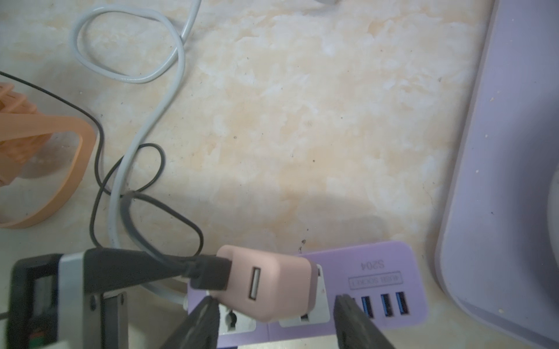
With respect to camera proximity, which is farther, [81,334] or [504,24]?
[504,24]

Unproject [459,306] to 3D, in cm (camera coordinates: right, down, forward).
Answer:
(12.8, 8.0, 13.6)

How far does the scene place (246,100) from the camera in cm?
19.6

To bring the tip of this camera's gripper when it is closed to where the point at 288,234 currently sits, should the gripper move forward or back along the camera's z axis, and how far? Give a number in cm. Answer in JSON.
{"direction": "forward", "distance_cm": 7.1}

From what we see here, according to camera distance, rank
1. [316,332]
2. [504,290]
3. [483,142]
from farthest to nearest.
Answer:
[483,142], [504,290], [316,332]

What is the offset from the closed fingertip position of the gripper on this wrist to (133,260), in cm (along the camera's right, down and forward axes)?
(-7.3, -1.4, 0.3)

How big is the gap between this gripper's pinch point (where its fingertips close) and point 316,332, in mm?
49

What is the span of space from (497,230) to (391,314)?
111mm

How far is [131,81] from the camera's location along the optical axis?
213 mm

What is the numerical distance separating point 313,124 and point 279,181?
0.060 metres

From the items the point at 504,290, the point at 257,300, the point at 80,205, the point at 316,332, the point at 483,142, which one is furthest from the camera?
the point at 80,205

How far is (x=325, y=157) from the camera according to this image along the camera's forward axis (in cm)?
17.6

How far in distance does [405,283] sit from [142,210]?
0.218m

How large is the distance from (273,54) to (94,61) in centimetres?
20.9

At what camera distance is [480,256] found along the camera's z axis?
0.147 metres

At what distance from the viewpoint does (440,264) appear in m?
0.143

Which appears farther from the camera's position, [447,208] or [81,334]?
[447,208]

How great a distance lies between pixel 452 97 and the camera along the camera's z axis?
0.578 ft

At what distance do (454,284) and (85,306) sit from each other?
23.0 centimetres

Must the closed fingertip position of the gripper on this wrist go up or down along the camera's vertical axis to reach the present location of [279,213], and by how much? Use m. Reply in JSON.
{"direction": "up", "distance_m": 0.025}

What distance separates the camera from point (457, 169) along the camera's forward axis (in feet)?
0.526

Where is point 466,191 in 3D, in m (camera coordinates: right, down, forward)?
(0.152, 0.006, 0.156)

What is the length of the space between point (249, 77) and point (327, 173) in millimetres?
122

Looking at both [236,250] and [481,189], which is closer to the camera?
[236,250]

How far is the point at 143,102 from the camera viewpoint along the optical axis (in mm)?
207

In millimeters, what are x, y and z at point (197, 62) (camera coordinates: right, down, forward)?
(-86, -121, 212)

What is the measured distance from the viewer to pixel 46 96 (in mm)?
222
